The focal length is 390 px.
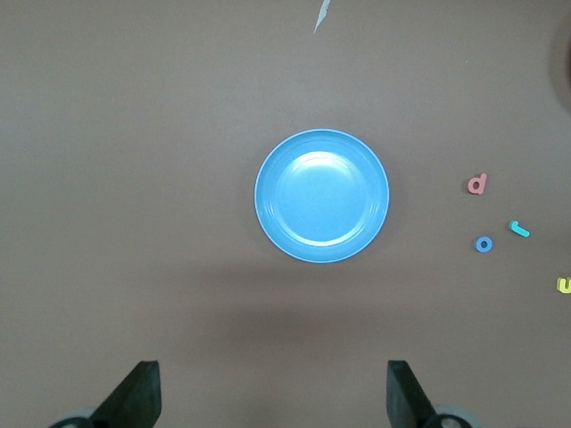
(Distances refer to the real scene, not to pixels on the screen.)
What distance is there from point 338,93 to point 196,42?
22.3 centimetres

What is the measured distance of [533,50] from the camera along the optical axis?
1.830ft

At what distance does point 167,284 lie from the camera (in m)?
0.611

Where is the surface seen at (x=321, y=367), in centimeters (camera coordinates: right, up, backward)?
(5.8, -24.9, -61.4)

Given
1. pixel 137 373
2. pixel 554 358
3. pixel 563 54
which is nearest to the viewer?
pixel 137 373

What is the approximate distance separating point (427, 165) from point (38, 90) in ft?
1.960

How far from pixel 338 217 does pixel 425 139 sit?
0.177 meters

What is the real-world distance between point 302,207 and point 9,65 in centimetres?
48.5

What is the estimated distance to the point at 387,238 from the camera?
1.941 ft

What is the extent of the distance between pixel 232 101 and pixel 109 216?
261 millimetres

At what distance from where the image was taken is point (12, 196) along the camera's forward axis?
1.992 feet

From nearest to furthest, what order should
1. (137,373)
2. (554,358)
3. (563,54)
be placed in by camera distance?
1. (137,373)
2. (563,54)
3. (554,358)

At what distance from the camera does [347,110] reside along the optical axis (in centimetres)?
57.7

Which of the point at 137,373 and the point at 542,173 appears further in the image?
the point at 542,173

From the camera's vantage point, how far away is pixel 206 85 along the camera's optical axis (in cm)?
58.1

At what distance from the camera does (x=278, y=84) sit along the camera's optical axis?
577 millimetres

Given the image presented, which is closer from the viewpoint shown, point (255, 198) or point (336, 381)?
point (255, 198)

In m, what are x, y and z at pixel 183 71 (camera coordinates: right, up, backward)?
(-0.151, 0.212, -0.580)

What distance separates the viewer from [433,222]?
0.587 metres

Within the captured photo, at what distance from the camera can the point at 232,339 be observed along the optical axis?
0.615 meters

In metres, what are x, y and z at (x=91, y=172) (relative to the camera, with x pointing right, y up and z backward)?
(-0.296, 0.064, -0.599)

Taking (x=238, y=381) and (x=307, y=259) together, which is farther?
(x=238, y=381)

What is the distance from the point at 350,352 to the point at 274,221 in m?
0.244
